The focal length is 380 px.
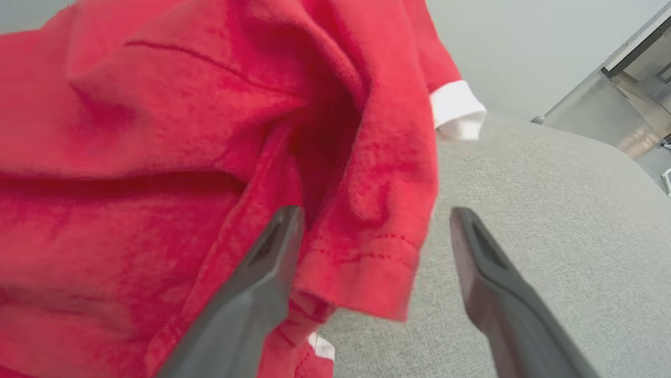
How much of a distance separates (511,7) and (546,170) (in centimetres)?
45.9

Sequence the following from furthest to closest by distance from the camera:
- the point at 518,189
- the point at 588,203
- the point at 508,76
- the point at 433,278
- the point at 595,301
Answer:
the point at 508,76, the point at 588,203, the point at 518,189, the point at 595,301, the point at 433,278

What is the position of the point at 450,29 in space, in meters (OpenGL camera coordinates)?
(0.215, 0.298, -0.719)

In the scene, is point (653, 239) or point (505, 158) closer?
point (505, 158)

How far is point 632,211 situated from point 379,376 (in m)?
0.458

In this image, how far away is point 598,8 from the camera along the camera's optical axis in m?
0.768

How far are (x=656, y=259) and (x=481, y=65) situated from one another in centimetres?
53.9

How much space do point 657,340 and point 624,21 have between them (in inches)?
31.93

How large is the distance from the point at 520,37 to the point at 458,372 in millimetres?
784

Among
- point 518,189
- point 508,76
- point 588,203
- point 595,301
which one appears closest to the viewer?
point 595,301

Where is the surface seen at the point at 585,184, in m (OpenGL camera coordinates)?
(0.297, 0.007, -0.434)

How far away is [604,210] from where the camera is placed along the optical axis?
0.410 meters

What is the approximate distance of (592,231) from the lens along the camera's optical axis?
361 millimetres

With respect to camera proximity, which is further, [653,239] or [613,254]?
[653,239]

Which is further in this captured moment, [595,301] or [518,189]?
[518,189]

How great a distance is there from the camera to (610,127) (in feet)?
7.311

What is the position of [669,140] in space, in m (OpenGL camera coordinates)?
(2.373, 0.353, -2.527)

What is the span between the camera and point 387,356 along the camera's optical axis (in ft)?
0.554

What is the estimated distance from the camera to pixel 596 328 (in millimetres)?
265

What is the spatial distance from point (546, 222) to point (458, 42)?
52.5cm

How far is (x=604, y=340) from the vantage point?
0.259 meters

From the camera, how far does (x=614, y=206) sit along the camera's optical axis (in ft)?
1.416

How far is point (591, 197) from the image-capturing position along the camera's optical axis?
41.5cm
